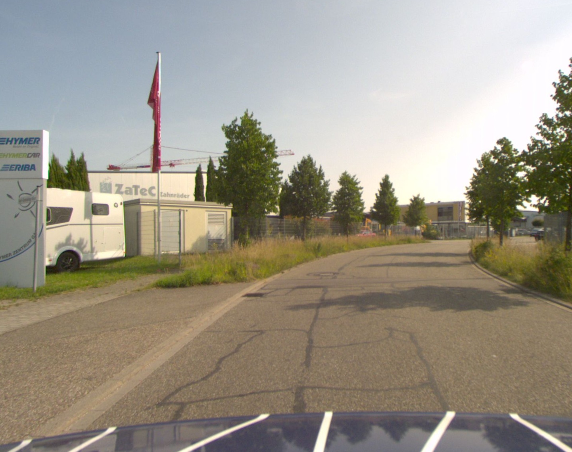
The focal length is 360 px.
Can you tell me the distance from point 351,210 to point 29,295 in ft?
68.1

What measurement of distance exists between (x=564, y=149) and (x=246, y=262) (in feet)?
32.6

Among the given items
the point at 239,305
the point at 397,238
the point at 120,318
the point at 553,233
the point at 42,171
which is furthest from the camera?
the point at 397,238

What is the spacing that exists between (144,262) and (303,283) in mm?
8014

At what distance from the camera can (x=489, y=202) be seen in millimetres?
14337

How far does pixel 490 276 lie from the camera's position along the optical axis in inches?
451

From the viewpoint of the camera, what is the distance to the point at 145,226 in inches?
703

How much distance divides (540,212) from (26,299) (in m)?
12.3

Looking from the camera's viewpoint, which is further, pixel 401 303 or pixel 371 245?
pixel 371 245

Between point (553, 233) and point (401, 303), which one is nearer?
point (401, 303)

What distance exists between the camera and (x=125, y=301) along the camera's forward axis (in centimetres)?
849

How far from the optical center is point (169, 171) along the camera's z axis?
153 feet

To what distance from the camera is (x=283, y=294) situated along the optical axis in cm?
927

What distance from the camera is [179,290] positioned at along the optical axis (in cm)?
949

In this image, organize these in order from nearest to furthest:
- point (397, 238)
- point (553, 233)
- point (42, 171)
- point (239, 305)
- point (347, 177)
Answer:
point (239, 305)
point (42, 171)
point (553, 233)
point (347, 177)
point (397, 238)

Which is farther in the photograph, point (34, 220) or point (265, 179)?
point (265, 179)

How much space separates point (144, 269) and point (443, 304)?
10.9 metres

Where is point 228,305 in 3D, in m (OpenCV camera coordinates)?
(-1.19, 1.75, 8.14)

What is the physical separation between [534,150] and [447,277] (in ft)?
15.8

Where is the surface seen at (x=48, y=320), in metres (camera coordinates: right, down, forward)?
(-4.16, 1.69, 7.04)

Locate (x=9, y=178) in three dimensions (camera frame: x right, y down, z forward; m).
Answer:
(-6.76, -1.17, 9.96)

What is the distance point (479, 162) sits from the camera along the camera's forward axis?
20.1 metres

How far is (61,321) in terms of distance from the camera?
683 cm
